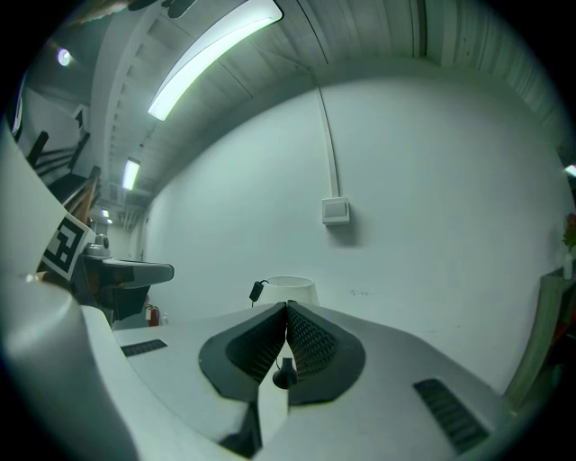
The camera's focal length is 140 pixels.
farther one between the spot at (194, 277) and the spot at (274, 192):
the spot at (194, 277)
farther object (the spot at (202, 235) | the spot at (262, 192)):
the spot at (202, 235)
the spot at (172, 145) camera range:
51.4 inches
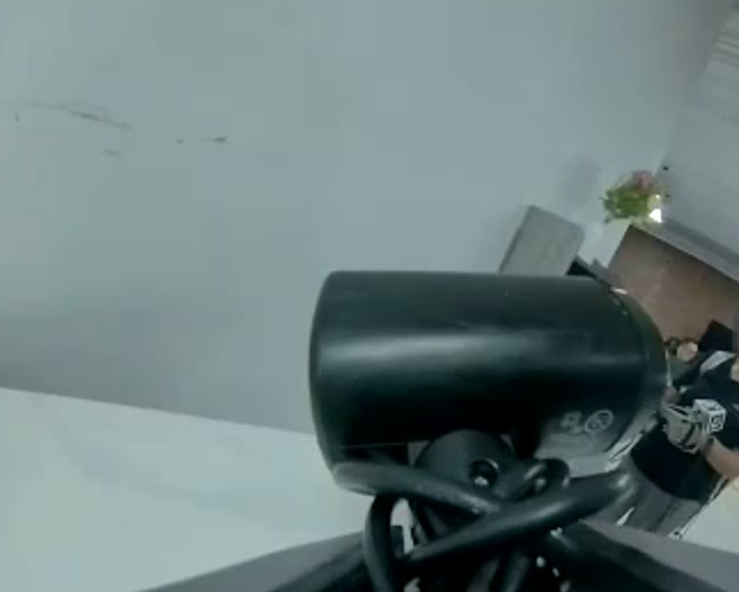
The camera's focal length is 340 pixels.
farther one between the spot at (549, 253) and the spot at (209, 320):
the spot at (549, 253)
farther object (the spot at (496, 260) | the spot at (446, 322)):
the spot at (496, 260)
the spot at (232, 198) camera range:
13.1 inches
